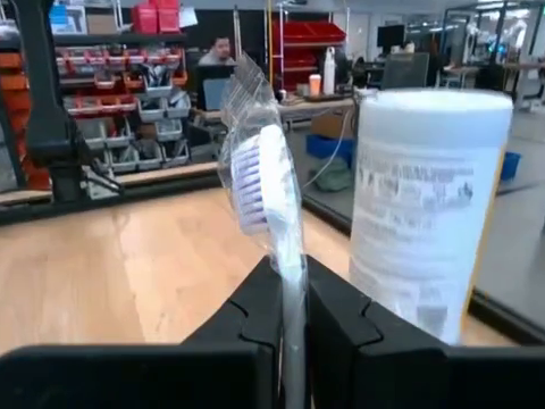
- distance camera to the surface at [19, 255] (inches): 19.5
- range offset the surface at [409, 173] behind the surface at [287, 376] (inches): 7.1
- the surface at [174, 203] or the surface at [499, 228] in front: surface at [174, 203]
- range to the surface at [522, 183] (inches): 130.4
- camera depth of the surface at [252, 265] (inches): 18.5
- distance from the surface at [19, 255] to the surface at [522, 183] (inches): 149.7
